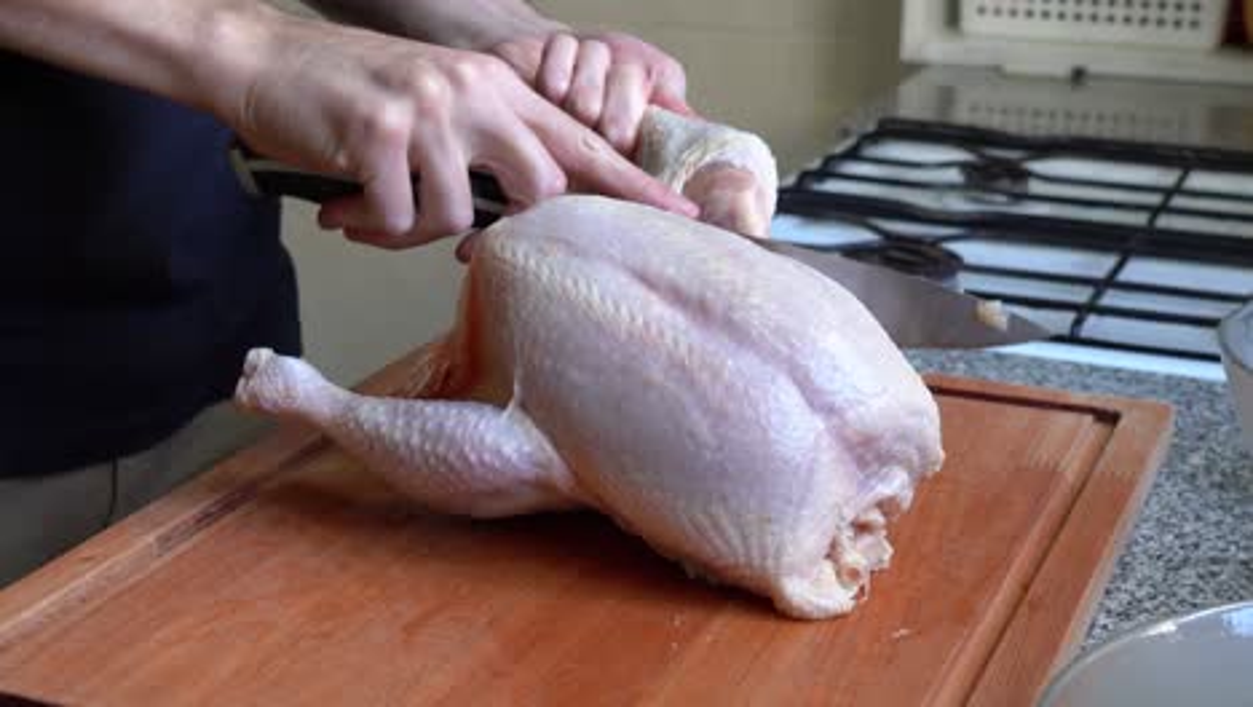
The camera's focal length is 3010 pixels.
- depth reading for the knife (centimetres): 118.5
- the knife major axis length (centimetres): 32.6
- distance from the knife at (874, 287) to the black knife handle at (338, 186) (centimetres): 21.5
